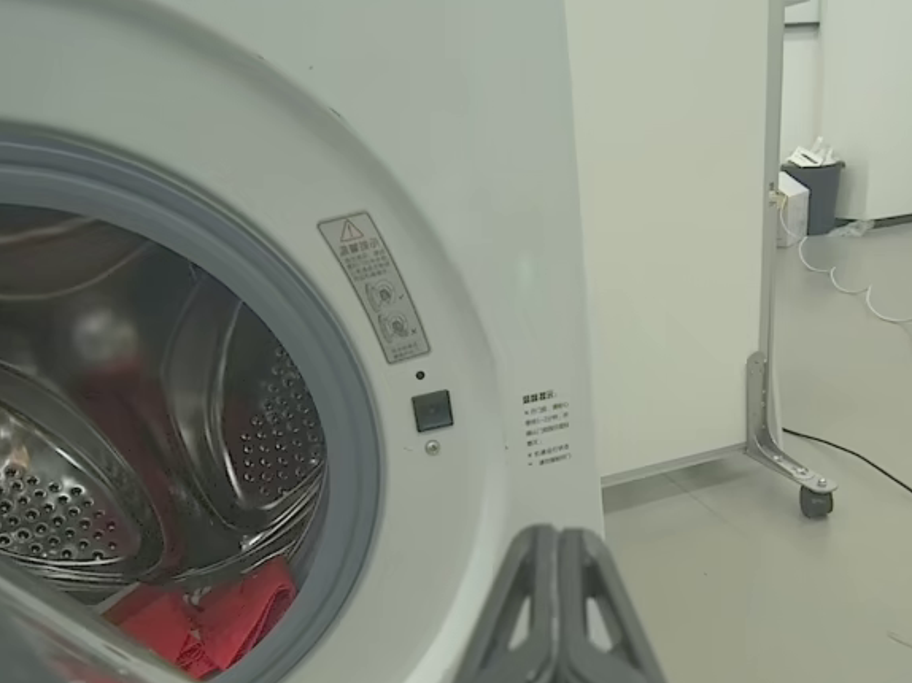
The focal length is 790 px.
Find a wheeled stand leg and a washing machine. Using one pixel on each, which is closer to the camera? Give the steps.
Wheeled stand leg: at (766, 432), depth ≈ 122.0 cm
Washing machine: at (94, 123), depth ≈ 28.8 cm
Comparison: 28.8 < 122.0
Closer to the camera: washing machine
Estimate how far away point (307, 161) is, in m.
0.32
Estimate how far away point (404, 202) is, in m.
0.34
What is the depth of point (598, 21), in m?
0.90
